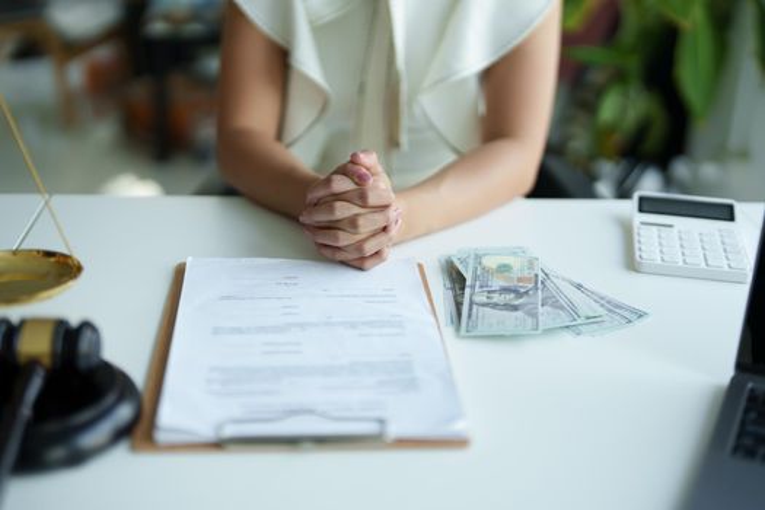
Need depth of the us dollar bill at (501, 293) from the camera.

~104.5 centimetres

Need depth of the spot at (453, 37) from the camera.

~127.8 centimetres

Need depth of the clipboard from the camera.

~92.4 centimetres

Need depth of the printed document from the camera.

~94.2 centimetres

Need depth of the stack of banknotes from the camera.

~104.1 centimetres

Need depth of the calculator from the camera.

~113.5 centimetres

